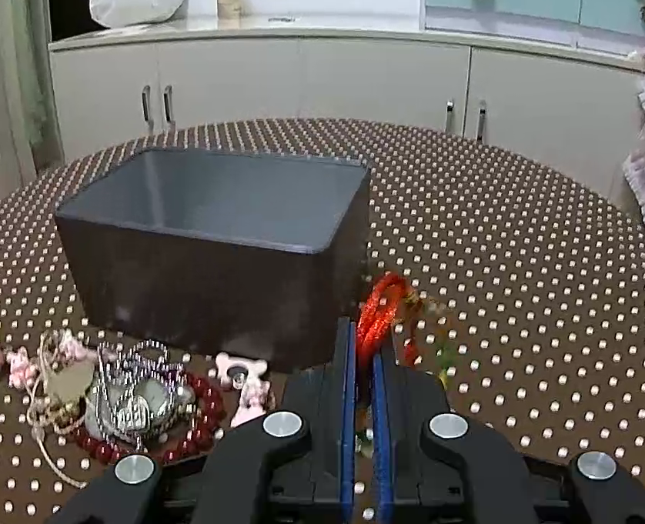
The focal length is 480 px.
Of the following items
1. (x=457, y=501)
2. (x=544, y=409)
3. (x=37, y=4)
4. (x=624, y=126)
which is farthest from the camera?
(x=37, y=4)

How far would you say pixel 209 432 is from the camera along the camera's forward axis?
182mm

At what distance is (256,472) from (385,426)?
2.7cm

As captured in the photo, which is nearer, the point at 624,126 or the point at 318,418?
the point at 318,418

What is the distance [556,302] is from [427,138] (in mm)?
288

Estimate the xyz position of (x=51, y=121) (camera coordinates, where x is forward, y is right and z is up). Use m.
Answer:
(2.204, -1.485, 0.719)

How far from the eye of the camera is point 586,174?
949 mm

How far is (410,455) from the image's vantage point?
0.08m

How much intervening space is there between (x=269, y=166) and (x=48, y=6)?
2.62 metres

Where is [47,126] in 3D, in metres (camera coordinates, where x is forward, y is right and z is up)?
(2.165, -1.487, 0.679)

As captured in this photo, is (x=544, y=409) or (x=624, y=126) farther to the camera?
(x=624, y=126)

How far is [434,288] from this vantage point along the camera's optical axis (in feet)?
0.87

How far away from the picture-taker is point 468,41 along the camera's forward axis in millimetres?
871

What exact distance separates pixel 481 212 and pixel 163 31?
102.1 centimetres

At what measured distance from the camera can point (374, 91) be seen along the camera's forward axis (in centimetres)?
97.9

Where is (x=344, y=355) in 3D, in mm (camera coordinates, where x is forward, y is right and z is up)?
(103, 5, -20)

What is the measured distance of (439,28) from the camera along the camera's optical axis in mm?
965

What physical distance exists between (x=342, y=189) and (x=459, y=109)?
83.3 centimetres

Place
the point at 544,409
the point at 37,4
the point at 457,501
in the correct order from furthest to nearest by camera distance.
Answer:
the point at 37,4 > the point at 544,409 > the point at 457,501

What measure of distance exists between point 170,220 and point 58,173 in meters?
0.31

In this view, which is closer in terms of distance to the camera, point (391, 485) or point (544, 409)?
point (391, 485)

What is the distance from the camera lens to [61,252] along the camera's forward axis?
0.986 feet

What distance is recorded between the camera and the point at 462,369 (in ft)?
0.70
